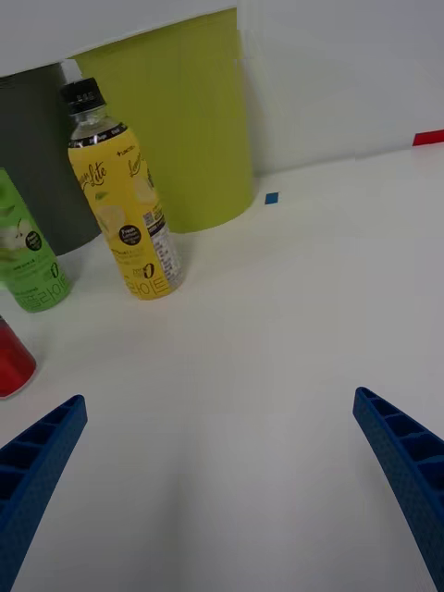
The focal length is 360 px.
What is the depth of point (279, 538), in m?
0.19
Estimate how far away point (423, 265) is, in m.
0.34
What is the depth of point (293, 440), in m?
0.23
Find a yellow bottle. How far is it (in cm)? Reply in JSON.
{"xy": [110, 165], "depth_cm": 30.5}
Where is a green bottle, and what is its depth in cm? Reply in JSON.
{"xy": [27, 264], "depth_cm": 39.2}
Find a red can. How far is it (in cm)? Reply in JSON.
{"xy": [16, 364], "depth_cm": 31.5}
